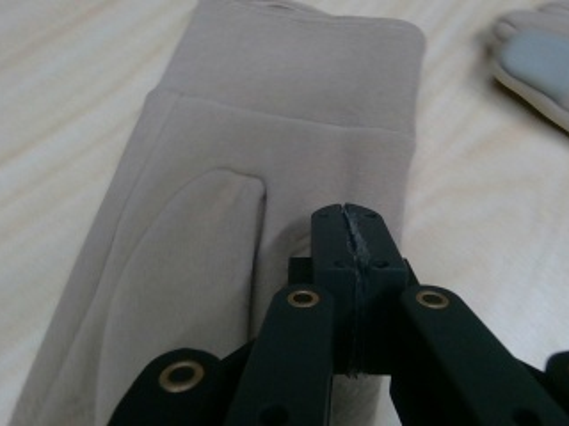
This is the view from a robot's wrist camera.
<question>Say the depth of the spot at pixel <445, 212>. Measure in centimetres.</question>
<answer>Somewhere near 12.3 centimetres.</answer>
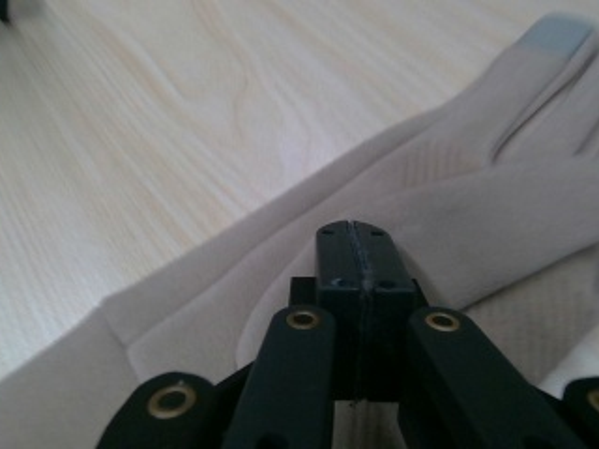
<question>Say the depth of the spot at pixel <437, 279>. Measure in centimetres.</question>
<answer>Somewhere near 9.8 centimetres.</answer>
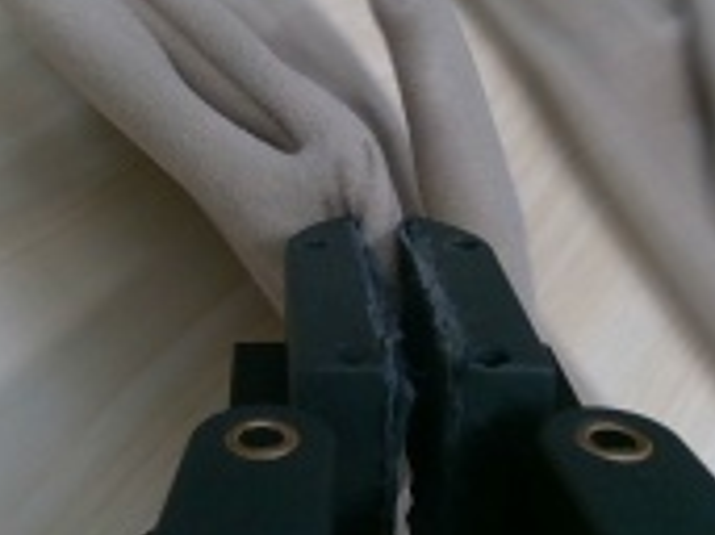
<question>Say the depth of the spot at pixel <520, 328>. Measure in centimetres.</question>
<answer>Somewhere near 8.5 centimetres.</answer>
